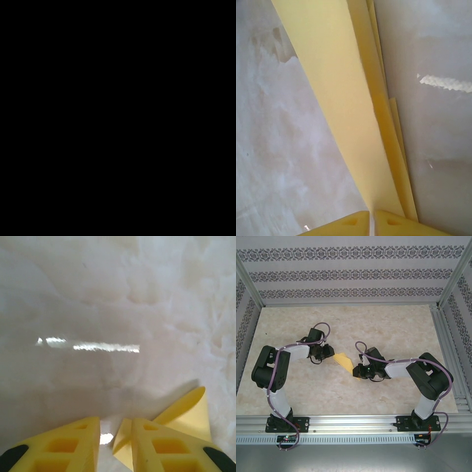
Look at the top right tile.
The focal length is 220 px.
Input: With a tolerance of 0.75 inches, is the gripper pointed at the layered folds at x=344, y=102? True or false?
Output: False
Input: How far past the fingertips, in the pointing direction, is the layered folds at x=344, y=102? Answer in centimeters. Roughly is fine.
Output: 2 centimeters.
